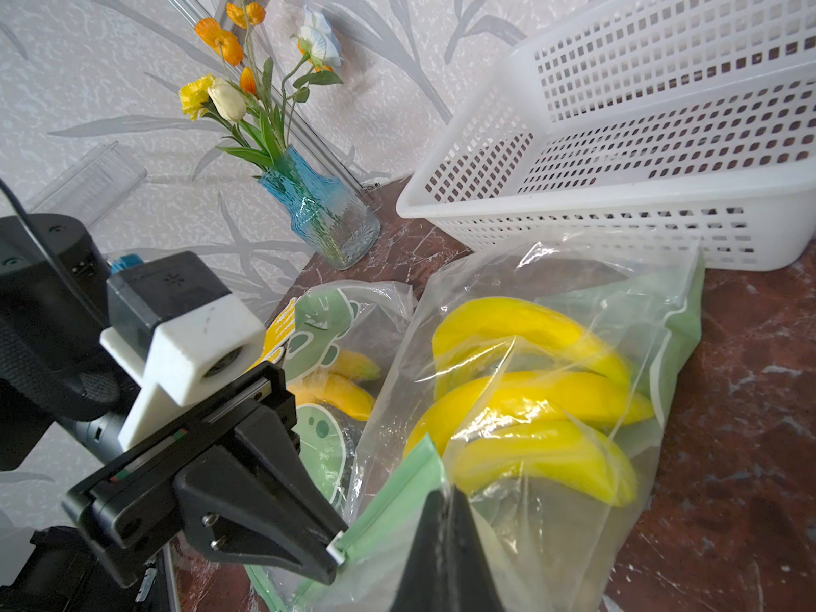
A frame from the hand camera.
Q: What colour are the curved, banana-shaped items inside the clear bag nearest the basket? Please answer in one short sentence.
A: They are yellow.
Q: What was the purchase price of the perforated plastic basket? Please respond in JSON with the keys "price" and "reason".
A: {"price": null, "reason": "The price of the basket cannot be determined from the photo."}
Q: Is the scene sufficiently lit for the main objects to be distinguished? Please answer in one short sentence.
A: Yes, the scene is lit well enough for the main objects to be seen clearly.
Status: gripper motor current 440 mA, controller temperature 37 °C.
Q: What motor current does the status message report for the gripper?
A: 440 mA
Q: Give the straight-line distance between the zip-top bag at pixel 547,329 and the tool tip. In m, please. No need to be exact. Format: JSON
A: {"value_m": 0.15}
